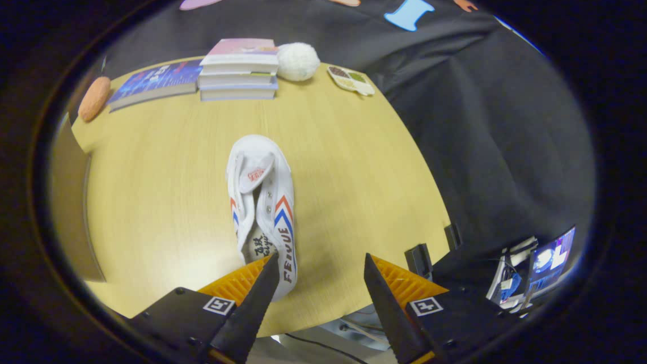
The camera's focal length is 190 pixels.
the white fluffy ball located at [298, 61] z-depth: 36 cm
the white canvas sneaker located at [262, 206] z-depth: 21 cm
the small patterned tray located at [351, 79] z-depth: 55 cm
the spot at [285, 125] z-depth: 36 cm
